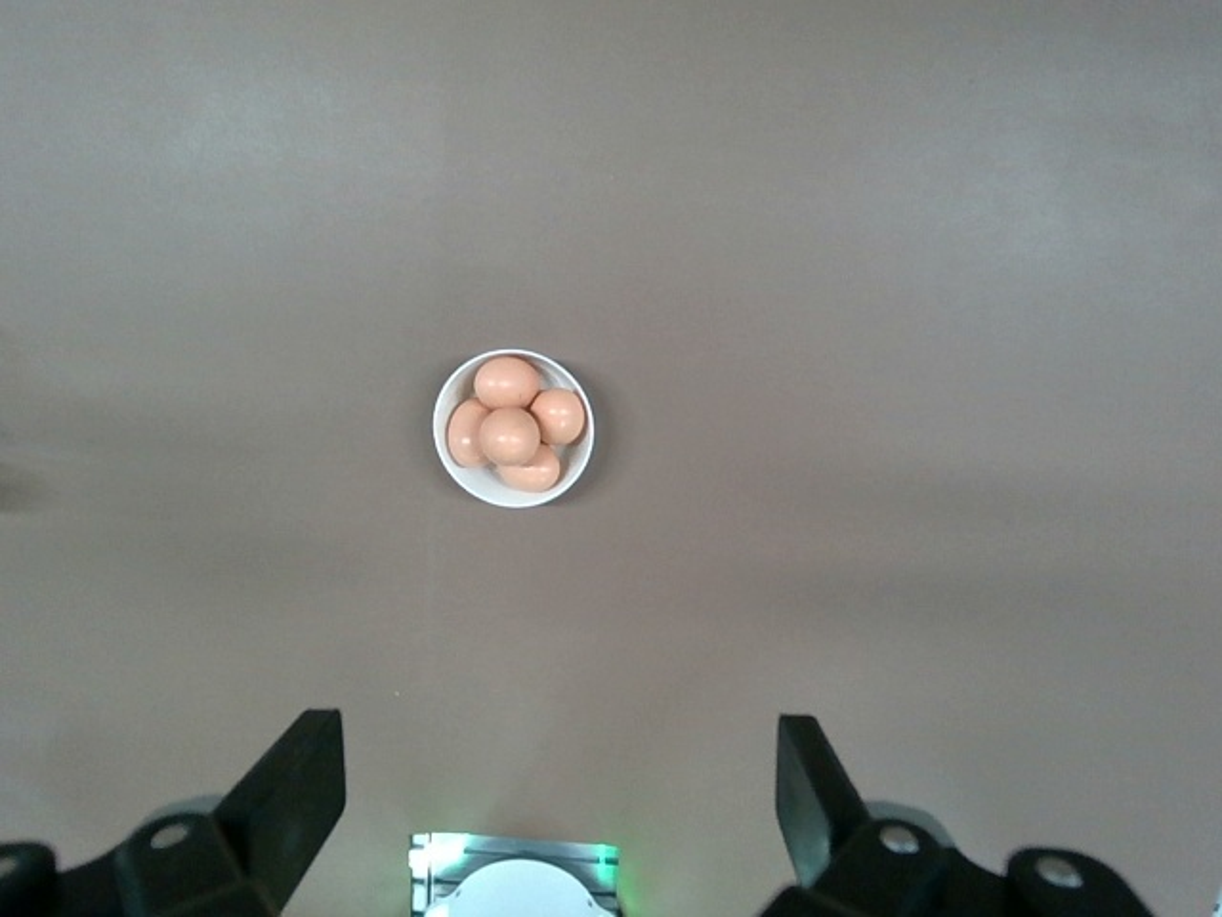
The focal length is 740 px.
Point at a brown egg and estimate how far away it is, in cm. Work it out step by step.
Location: (506, 381)
Opposite edges: (474, 383), (539, 379)
Size in the image = √((539 − 474)² + (383 − 379)²) = 65 px
True size ≈ 4.7 cm
Distance = focal length × true size ÷ size in the image = 740 × 4.7 ÷ 65 = 53.5 cm
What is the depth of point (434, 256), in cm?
56.2
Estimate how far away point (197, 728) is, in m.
0.663
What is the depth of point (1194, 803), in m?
0.666
